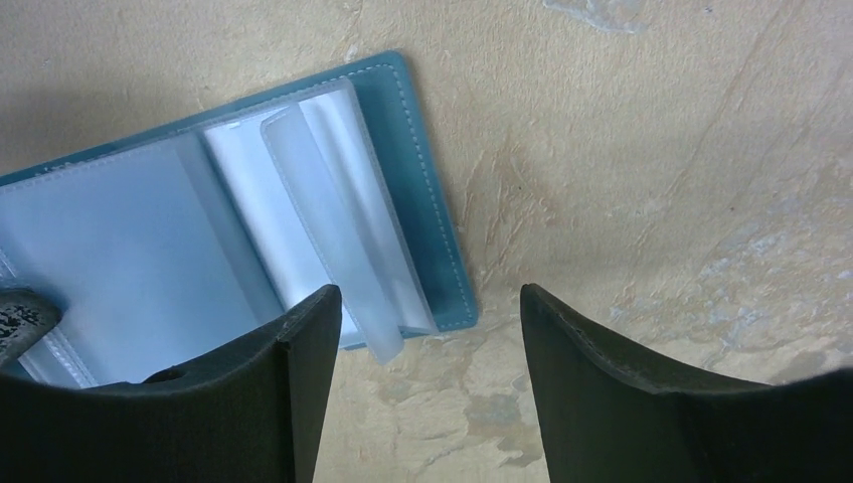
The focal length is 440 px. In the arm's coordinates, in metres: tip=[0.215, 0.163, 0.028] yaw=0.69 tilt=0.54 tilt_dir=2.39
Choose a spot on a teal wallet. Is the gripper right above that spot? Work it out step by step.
Teal wallet: at (182, 228)
Spot straight below the gripper: (434, 272)
Offset right in the image: about -0.096 m
Offset up in the image: about 0.016 m
Image right, in the arm's axes = (cos(yaw), sin(yaw)) = (cos(0.69), sin(0.69)) = (0.771, 0.637)
Image up, in the arm's axes = (-sin(yaw), cos(yaw)) = (-0.637, 0.771)
Move = offset right * image right + offset up * image up = -0.096 * (0.771, 0.637) + 0.016 * (-0.637, 0.771) = (-0.084, -0.049) m
New position = tip + move = (0.215, 0.163) + (-0.084, -0.049) = (0.131, 0.114) m
Distance to move = sqrt((-0.084)^2 + (-0.049)^2) = 0.097 m
Lined up (within 0.02 m)? 0.097 >= 0.02, so no
